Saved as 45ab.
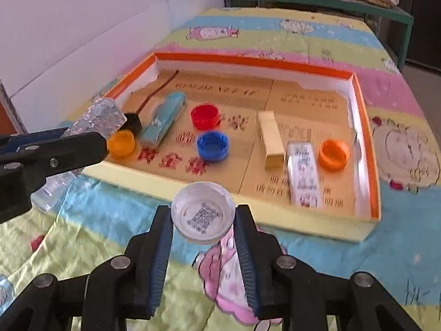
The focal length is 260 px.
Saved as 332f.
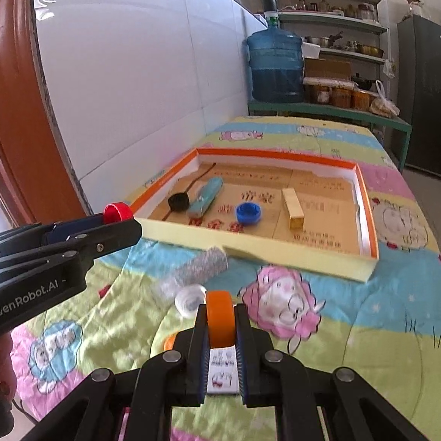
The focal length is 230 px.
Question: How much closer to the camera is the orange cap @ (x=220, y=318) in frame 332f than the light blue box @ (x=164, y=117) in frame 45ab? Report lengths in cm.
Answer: 18.4 cm

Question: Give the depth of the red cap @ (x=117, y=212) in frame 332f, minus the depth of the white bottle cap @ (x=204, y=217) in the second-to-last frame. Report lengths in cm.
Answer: 3.6 cm

